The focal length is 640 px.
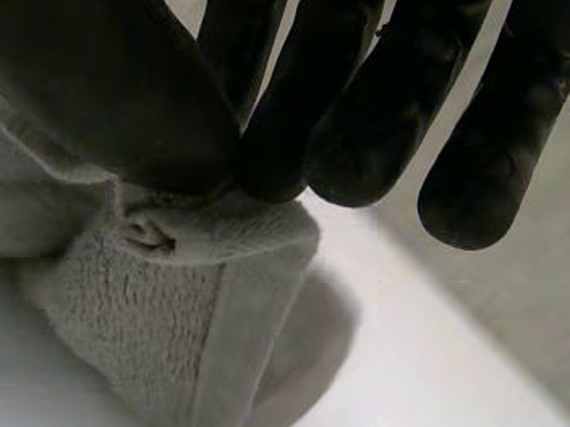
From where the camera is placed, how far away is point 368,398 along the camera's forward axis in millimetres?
455

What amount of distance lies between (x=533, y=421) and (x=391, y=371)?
0.16 metres

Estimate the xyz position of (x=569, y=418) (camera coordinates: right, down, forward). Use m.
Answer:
(0.269, 0.194, 0.597)

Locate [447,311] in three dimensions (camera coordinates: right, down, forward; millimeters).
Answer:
(157, 95, 618)

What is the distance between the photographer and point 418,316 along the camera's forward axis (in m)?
0.58

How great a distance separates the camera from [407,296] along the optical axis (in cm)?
59.4

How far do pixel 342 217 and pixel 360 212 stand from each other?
3.6cm

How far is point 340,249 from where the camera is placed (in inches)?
23.23

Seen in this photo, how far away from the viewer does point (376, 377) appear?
478 mm

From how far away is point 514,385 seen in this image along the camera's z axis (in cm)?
58.2

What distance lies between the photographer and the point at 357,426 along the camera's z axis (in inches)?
16.77

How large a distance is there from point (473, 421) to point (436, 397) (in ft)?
0.12

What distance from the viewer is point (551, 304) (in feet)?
1.97

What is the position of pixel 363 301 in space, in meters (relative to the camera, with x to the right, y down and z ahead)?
(0.067, 0.076, 0.543)

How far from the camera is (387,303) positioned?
56.5 centimetres
